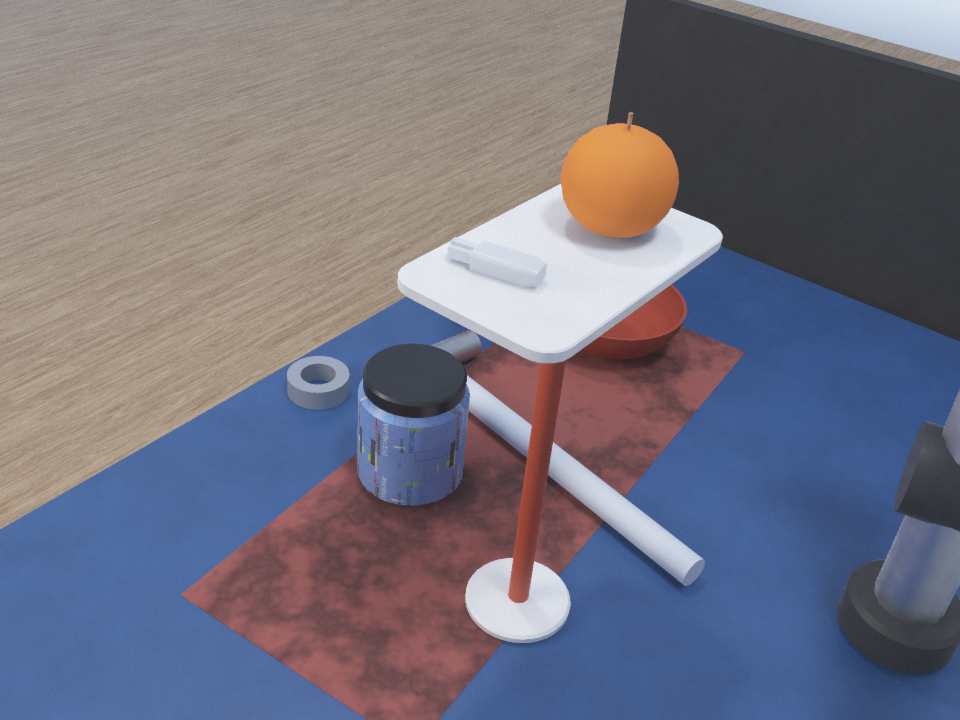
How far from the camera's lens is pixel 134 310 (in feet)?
8.312

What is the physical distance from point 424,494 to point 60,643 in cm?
28.3

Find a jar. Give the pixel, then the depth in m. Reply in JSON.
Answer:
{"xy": [412, 424], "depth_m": 0.770}

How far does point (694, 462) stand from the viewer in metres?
0.898

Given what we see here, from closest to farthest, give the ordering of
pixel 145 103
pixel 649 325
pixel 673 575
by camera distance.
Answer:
pixel 673 575, pixel 649 325, pixel 145 103

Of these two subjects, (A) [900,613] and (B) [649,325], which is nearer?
(A) [900,613]

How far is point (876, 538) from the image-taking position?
2.749 feet

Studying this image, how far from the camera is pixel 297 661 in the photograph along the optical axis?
694 mm

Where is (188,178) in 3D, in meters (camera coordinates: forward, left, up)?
(3.137, 0.898, 0.559)

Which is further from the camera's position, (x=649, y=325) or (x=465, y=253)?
(x=649, y=325)

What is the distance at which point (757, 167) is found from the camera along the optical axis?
1206 millimetres

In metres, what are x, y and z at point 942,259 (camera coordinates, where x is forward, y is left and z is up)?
(1.116, -0.507, 0.110)

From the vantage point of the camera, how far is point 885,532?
84.5 cm

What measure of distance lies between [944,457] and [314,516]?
0.460m

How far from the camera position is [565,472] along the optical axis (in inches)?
33.09

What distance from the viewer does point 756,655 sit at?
73.0 centimetres

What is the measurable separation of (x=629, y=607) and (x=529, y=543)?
0.357 ft

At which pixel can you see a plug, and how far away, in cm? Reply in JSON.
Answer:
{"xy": [499, 262], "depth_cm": 54.0}

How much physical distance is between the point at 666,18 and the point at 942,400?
53.7 centimetres
